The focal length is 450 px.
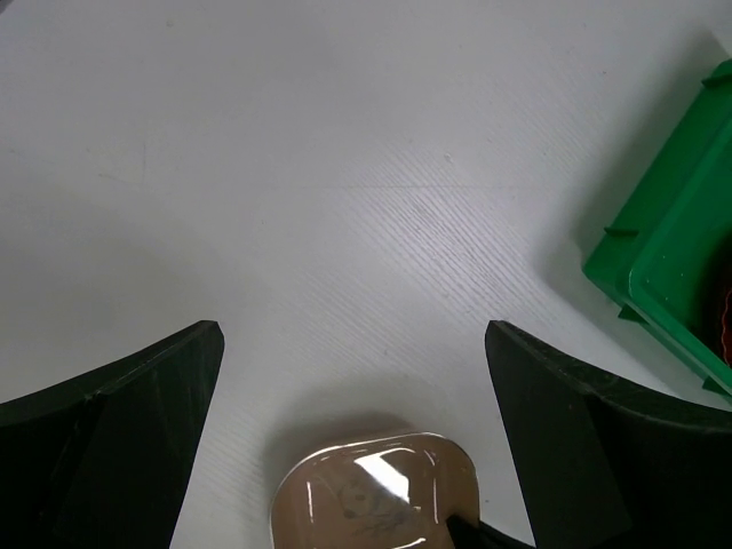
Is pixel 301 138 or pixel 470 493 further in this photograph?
pixel 470 493

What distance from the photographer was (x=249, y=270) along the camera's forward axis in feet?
0.962

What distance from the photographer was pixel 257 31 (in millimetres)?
276

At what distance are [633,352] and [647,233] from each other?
0.131 meters

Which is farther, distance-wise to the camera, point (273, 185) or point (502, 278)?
point (502, 278)

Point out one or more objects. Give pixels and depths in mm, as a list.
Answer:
- bin [669, 252]: 381 mm

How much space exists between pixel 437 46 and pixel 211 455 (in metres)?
0.321

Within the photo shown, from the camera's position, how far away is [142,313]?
279 millimetres

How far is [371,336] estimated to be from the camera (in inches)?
12.64

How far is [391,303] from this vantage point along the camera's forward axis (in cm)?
32.2

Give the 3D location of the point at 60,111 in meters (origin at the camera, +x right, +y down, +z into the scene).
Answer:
(-0.178, -0.098, 0.255)

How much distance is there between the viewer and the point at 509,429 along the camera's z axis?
131mm

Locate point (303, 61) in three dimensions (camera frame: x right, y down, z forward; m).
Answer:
(-0.042, -0.141, 0.286)

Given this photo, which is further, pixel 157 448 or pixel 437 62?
pixel 437 62

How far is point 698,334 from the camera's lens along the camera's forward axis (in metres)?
0.400

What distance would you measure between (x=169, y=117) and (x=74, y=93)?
5.2 centimetres

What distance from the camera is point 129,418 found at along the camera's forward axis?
9.4 cm

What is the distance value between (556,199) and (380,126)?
15.1cm
